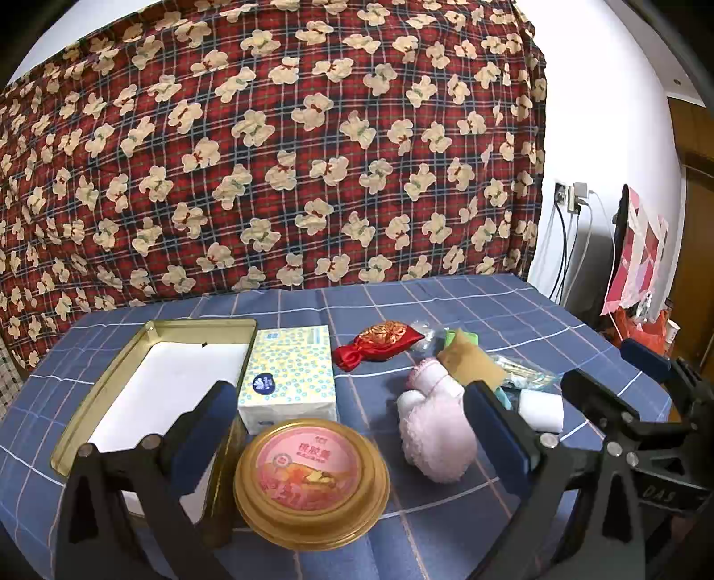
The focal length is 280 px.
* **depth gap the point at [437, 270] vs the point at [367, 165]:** 15.6 cm
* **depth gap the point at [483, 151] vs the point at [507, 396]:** 21.4 cm
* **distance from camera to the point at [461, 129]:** 48.5 cm
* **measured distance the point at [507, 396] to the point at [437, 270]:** 40.6 cm
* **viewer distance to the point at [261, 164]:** 42.6 cm
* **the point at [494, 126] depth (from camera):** 48.3 cm
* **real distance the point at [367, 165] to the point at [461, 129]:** 25.1 cm
